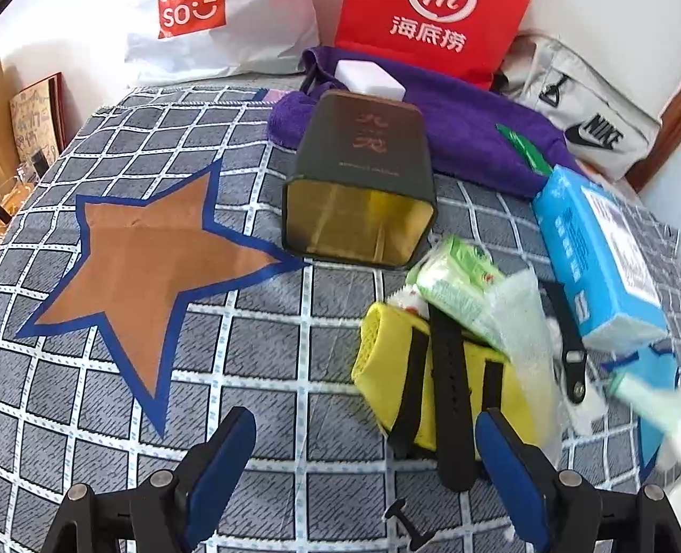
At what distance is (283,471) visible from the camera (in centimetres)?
12.8

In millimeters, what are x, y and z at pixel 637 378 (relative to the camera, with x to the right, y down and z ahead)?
(260, 78, 187)

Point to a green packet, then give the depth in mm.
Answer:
(456,280), 161 mm

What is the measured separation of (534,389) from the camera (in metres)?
0.130

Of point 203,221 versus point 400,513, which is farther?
point 203,221

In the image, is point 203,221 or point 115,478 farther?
point 203,221

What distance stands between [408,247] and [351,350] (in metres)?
0.068

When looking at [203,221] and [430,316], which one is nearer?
[430,316]

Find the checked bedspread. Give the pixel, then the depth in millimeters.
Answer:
(265, 371), 154 millimeters

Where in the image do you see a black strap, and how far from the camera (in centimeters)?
(451, 397), 13.8 centimeters

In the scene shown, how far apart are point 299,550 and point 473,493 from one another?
9.4 centimetres

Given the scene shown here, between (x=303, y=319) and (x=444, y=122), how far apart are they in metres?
0.296

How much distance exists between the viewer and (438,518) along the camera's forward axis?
0.405ft

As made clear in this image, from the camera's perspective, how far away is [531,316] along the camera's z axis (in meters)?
0.138

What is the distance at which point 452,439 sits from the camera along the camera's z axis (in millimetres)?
122

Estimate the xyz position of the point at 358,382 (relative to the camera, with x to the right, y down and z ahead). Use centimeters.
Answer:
(0.7, 4.3, 12.8)

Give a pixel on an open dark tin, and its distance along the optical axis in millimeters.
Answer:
[366,185], 155 millimeters

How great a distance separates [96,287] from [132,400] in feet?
0.262

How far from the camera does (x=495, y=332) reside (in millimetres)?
153

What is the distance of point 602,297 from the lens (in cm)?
17.2

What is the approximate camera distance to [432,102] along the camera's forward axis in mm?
368
